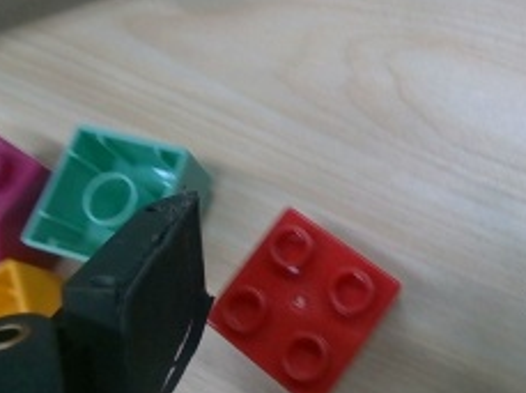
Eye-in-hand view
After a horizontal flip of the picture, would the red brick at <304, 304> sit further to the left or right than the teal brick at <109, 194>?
Left
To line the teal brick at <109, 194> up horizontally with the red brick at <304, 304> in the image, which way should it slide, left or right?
Right
